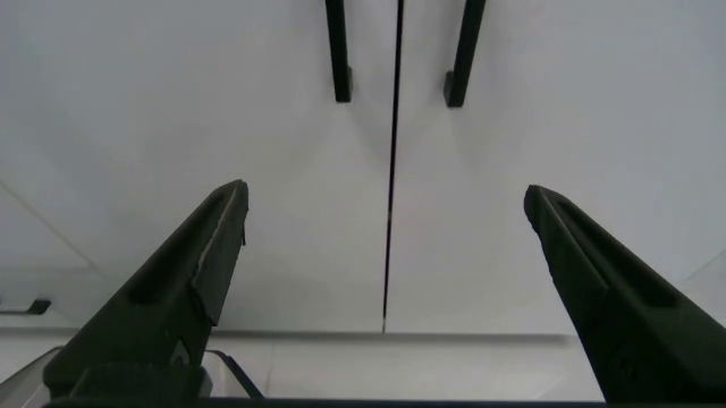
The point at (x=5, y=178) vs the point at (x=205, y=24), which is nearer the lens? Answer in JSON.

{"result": "point at (x=205, y=24)"}

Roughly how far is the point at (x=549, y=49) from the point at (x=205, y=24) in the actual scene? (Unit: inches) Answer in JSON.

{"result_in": 9.1}

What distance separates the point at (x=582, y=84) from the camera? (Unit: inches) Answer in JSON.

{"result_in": 10.4}

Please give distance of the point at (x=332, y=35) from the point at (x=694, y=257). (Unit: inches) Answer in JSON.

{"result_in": 18.4}

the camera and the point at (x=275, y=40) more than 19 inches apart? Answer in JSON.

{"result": false}

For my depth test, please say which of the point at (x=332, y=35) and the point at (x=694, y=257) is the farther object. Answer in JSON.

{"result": "point at (x=694, y=257)"}

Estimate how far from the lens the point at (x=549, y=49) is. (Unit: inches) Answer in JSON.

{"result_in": 9.7}

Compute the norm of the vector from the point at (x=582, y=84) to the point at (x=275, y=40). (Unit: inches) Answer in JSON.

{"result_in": 8.6}

